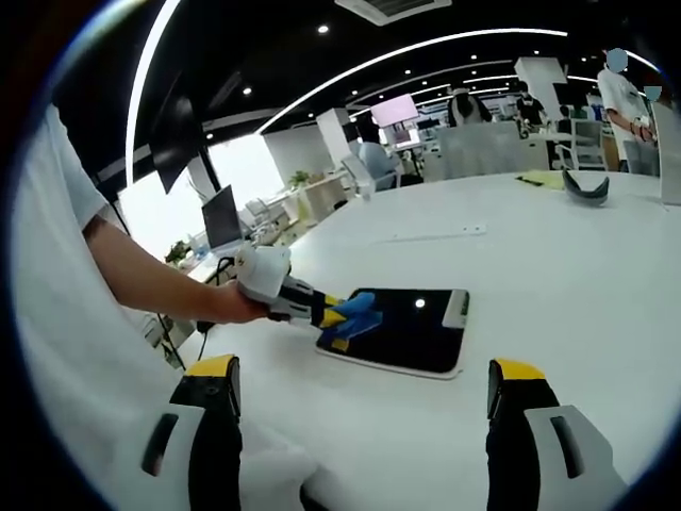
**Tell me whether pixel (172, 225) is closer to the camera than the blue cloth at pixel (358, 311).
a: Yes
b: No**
b

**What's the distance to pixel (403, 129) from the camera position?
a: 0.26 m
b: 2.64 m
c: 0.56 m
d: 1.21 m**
b

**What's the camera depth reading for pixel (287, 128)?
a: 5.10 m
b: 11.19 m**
a

